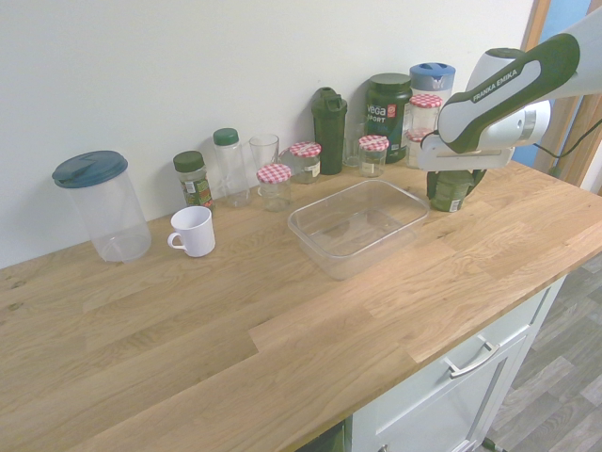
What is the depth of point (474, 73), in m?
0.654
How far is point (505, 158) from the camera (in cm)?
78.3
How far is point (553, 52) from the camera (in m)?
0.427
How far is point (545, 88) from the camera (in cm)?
44.5
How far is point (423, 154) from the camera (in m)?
0.768
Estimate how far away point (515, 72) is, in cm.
47.5
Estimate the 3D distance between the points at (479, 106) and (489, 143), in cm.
8.3
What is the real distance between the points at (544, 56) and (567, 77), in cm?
3.7
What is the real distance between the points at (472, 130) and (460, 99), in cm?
5.6
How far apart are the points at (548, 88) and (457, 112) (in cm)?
14.7
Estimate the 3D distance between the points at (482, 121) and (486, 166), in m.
0.289
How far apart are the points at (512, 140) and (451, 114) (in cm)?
11.1
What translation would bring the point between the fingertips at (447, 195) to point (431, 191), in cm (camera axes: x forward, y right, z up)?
-2.9, -4.9, 0.6
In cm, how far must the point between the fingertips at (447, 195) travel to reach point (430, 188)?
6.4
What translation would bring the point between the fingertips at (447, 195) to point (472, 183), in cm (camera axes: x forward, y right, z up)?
-4.3, 4.1, 2.5
